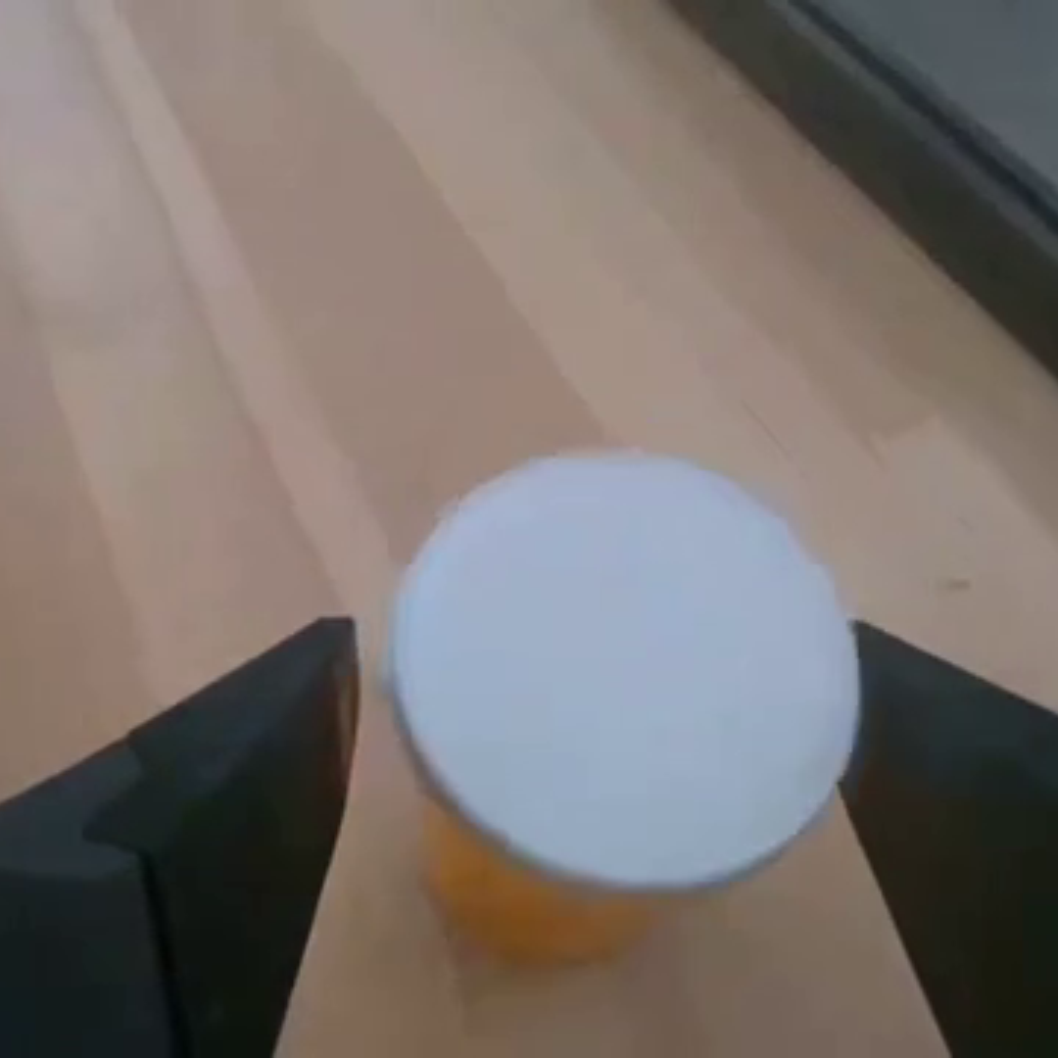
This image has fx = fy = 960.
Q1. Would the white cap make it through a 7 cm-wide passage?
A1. yes

